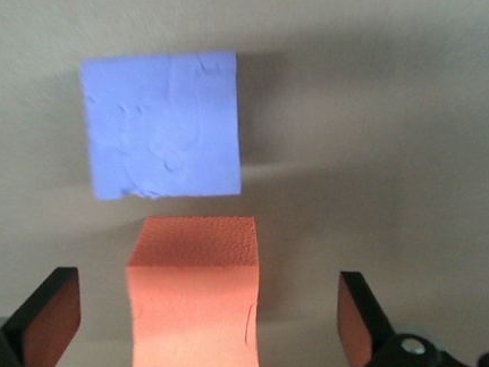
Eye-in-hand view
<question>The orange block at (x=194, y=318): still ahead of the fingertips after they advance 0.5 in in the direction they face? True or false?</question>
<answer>true</answer>
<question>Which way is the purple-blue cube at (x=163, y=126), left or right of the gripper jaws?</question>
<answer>left</answer>
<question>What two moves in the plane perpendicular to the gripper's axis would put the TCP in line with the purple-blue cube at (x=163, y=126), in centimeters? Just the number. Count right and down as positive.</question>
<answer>-2.0, -6.2</answer>
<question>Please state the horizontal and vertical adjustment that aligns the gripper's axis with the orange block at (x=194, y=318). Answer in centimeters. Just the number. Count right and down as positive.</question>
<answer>-0.8, 2.3</answer>
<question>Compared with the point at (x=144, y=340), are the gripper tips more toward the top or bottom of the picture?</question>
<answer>top</answer>
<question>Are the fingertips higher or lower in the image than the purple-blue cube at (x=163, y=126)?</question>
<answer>lower</answer>
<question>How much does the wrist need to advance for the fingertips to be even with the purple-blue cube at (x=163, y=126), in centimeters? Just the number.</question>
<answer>2.1</answer>
